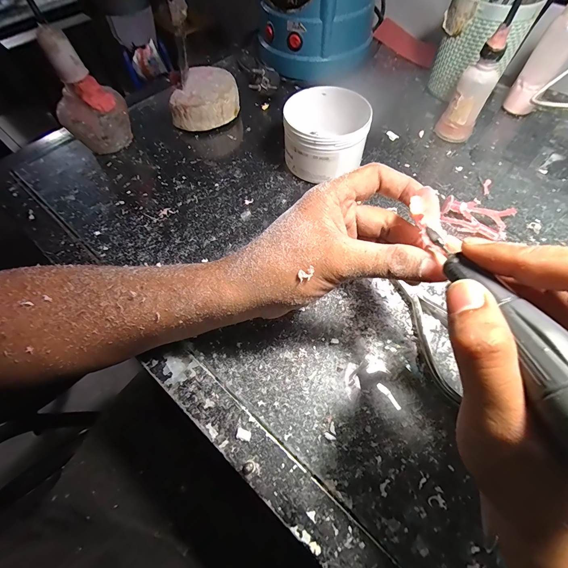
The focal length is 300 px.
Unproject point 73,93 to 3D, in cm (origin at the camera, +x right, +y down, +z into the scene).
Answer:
(-22.9, -20.7, 32.7)

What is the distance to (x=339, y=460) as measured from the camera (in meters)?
0.21

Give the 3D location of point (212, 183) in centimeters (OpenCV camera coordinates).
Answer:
(-8.4, -11.7, 35.1)

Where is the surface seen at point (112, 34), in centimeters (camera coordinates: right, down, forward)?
(-35.1, -51.1, 61.7)

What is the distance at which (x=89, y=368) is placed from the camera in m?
0.23

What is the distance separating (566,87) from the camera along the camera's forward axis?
43.7 centimetres

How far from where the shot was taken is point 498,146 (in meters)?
0.38

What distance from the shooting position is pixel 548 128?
15.38 inches

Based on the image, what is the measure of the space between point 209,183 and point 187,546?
1.363 ft

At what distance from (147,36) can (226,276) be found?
81.9 cm

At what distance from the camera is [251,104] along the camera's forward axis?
432 millimetres

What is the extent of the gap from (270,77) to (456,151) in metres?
0.26

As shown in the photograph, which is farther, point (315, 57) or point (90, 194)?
point (315, 57)

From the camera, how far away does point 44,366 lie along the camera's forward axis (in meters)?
0.21

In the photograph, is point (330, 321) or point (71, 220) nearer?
point (330, 321)

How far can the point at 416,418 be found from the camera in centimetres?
22.4

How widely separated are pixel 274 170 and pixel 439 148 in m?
0.21

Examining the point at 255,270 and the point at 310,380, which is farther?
the point at 310,380

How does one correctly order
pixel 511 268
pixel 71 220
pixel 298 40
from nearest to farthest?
pixel 511 268, pixel 71 220, pixel 298 40

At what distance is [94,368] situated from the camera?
0.760 ft

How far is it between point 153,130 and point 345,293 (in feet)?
1.14

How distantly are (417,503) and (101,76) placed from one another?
0.97 metres

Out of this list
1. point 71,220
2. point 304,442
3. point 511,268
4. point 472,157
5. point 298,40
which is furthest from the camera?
point 298,40
